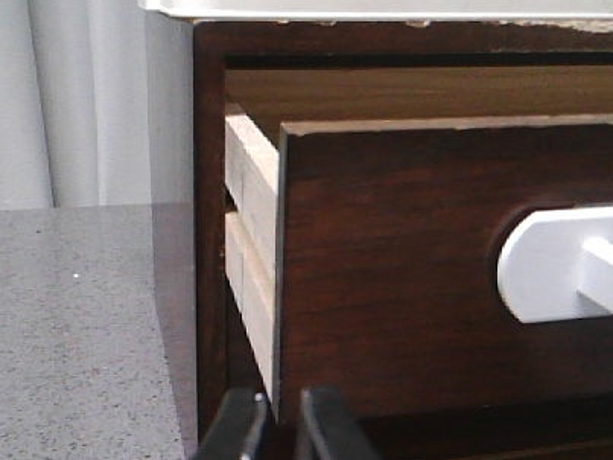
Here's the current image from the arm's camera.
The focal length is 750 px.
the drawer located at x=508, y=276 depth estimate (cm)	19
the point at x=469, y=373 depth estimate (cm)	20
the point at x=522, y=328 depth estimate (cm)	19
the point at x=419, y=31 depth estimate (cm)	28
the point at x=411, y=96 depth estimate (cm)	31
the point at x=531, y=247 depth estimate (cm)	18
